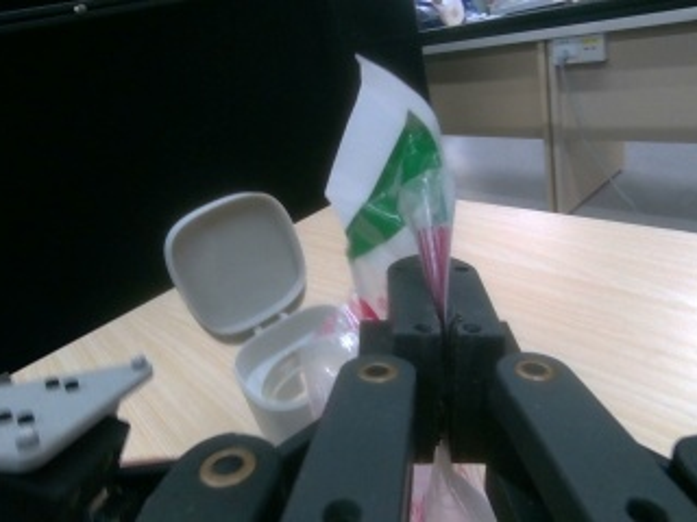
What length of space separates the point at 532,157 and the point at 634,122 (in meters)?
0.949

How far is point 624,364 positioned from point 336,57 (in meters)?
1.100

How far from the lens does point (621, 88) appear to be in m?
1.418

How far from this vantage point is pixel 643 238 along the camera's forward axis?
441mm

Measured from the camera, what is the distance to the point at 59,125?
2.869 feet

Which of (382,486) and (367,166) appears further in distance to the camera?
(367,166)

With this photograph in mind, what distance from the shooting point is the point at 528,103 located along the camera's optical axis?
1.636m

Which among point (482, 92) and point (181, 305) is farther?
point (482, 92)

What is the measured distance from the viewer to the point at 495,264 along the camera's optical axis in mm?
472

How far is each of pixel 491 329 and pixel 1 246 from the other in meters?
0.989

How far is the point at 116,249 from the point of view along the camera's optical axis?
0.963m

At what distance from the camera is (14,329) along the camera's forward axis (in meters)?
0.887

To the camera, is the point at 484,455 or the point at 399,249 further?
the point at 399,249

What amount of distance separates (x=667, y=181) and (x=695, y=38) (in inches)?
29.59

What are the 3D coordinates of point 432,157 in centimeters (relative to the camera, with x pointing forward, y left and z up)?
(11.7, -2.1, 2.6)

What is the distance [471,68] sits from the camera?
1724 mm

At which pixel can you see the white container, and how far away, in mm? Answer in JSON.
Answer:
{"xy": [271, 368], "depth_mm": 274}

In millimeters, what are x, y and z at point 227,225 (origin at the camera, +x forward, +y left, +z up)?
(270, 67, 20)
